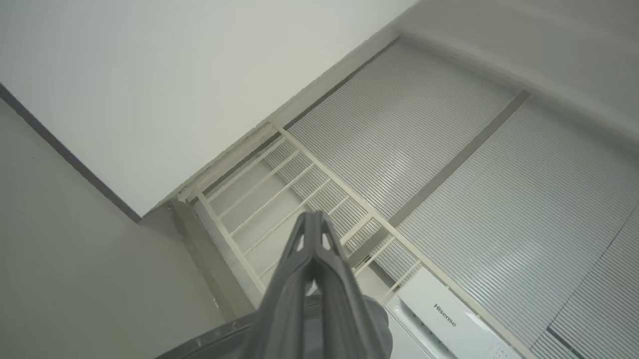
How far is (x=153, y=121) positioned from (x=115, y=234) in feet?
1.762

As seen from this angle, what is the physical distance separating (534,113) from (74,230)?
240.4 cm

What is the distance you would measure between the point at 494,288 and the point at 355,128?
1.176m

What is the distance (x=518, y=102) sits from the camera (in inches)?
59.94

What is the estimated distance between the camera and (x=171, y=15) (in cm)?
106.4

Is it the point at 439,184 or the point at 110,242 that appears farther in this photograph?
the point at 439,184

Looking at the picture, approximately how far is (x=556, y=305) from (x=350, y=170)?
3.847 feet

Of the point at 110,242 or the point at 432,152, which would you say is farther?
the point at 432,152

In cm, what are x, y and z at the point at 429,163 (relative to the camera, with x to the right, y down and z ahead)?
(66.8, -5.9, 146.8)

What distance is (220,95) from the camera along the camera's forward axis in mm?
1226

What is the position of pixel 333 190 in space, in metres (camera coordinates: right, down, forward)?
(0.089, 0.104, 1.469)

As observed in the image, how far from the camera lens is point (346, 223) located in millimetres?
1368

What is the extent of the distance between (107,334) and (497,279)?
1542 mm

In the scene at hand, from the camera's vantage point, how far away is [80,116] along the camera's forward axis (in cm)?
103.1

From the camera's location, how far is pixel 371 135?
164.7 centimetres

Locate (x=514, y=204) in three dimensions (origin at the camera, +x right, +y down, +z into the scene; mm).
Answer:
(1030, 164, 1254)

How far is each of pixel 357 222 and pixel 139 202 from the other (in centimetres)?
113.3

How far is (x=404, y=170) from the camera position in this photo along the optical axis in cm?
148.7

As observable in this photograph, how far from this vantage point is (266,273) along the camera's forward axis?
1.275 m

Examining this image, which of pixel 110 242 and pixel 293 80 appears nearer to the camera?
pixel 110 242

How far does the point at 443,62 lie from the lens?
1799 mm
